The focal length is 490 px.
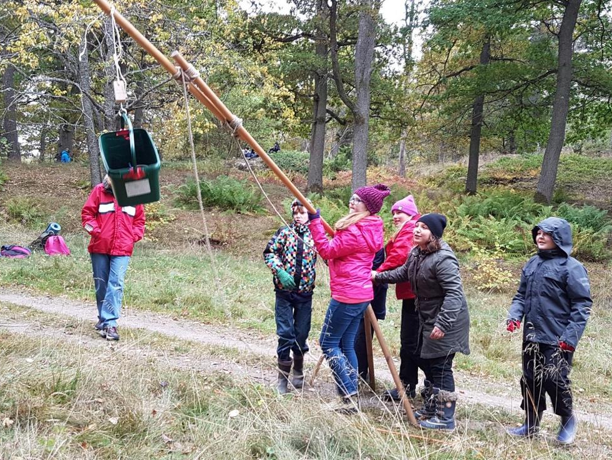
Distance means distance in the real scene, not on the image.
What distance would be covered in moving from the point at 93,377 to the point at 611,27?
1865 cm

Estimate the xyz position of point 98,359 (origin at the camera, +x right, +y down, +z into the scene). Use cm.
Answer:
(-184, 114, 436)

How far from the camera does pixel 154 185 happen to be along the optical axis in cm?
307

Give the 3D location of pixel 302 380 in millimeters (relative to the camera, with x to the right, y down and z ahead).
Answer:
(-31, 1493, 4872)

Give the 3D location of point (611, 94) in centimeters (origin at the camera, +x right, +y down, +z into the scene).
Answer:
(867, -383, 1386)

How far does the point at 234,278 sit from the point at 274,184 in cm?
1057

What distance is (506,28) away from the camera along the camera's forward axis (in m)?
13.3

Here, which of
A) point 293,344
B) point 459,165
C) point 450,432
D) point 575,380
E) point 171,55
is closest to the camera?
point 171,55

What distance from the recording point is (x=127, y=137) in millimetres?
3183

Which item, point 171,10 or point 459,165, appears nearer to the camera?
point 171,10

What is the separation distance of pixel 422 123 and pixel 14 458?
17018 mm

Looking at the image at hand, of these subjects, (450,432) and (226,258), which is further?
(226,258)

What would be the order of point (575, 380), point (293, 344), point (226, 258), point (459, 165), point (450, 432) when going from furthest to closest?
point (459, 165) → point (226, 258) → point (575, 380) → point (293, 344) → point (450, 432)

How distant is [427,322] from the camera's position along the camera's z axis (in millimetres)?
4287

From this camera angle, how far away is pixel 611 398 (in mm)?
5580

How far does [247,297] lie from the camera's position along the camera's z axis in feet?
28.9

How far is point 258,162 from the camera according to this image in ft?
82.6

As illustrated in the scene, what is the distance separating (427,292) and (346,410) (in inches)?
47.6

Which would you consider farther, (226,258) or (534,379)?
(226,258)

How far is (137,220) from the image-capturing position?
6192 millimetres

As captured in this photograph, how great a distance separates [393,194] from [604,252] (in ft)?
21.3

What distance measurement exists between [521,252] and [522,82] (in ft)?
21.1

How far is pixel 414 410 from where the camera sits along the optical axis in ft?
15.2
